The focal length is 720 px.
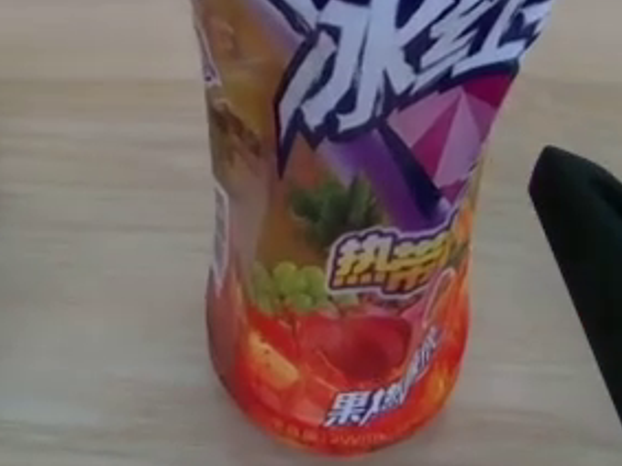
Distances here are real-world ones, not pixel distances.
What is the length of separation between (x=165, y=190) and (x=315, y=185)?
13.7 centimetres

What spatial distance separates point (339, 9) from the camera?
9.0 cm

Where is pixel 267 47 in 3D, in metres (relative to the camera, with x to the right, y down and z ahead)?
(-0.006, -0.026, 0.098)

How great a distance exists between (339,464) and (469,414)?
3.6 centimetres

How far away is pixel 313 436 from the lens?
168 mm

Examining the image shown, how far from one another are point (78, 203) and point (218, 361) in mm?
96

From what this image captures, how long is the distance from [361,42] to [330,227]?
0.040 m

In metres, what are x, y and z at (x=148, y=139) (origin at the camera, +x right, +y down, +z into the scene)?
(-0.061, -0.035, 0.262)

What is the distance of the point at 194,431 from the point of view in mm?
187

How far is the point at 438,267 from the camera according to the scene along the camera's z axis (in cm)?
13.7

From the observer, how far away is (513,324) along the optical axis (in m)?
0.212

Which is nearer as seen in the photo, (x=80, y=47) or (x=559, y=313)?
(x=559, y=313)

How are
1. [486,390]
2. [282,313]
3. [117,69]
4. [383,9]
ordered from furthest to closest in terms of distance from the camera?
[117,69] > [486,390] > [282,313] > [383,9]

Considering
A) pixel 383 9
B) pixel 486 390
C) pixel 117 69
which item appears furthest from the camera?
pixel 117 69

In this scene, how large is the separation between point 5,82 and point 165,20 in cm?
7.8

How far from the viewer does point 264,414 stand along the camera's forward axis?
0.169 meters

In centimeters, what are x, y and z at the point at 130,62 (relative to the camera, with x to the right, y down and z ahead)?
(-7.7, -7.3, 29.6)

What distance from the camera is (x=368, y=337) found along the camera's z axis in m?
0.146

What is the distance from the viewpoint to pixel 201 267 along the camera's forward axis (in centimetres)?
22.2

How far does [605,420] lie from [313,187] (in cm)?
11.6

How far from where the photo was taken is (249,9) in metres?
0.094

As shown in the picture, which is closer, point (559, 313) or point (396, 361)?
point (396, 361)

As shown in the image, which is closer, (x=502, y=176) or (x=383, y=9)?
(x=383, y=9)
